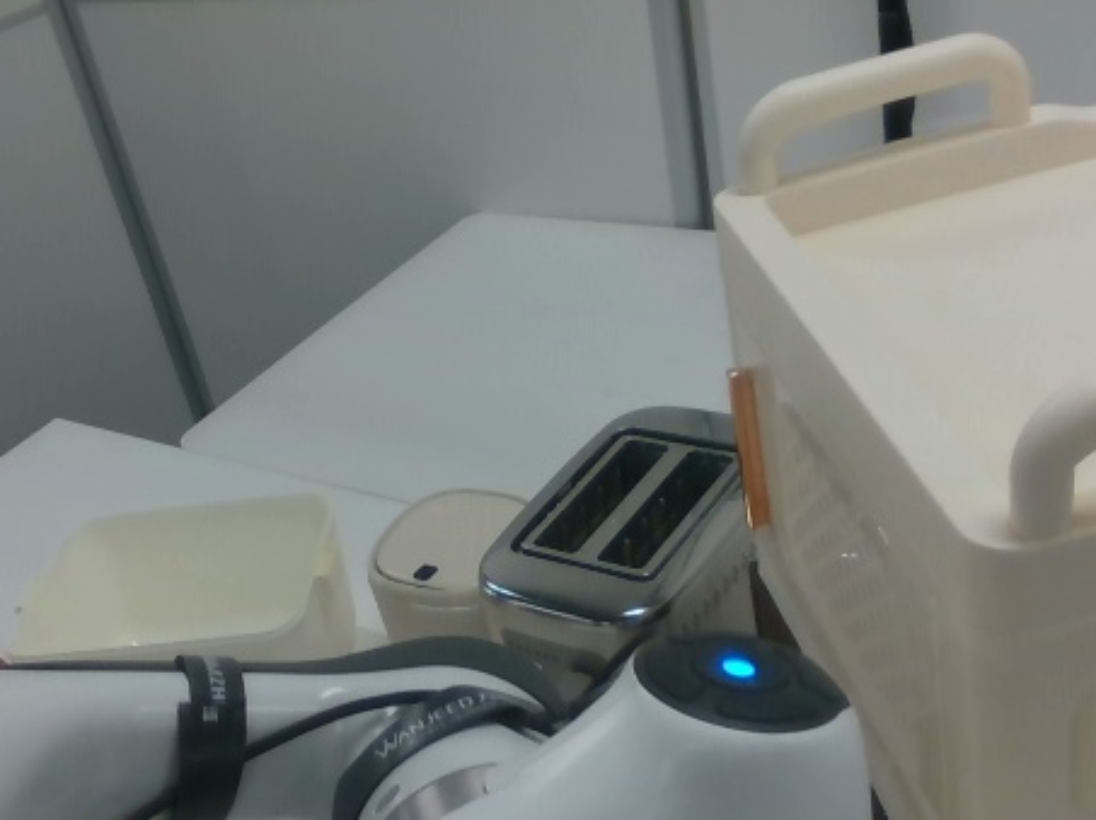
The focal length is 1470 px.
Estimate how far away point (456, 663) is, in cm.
56.3
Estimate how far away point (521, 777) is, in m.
0.481
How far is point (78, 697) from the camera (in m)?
0.511
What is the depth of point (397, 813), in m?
0.497
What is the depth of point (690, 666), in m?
0.484
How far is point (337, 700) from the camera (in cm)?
55.6
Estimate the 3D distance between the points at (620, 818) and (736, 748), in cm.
4.3
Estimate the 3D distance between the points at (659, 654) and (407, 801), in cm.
9.9
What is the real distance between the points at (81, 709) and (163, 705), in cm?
3.2
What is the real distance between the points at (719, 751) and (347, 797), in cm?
14.9
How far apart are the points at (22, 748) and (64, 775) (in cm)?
3.1
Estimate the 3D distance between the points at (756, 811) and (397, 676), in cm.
15.6
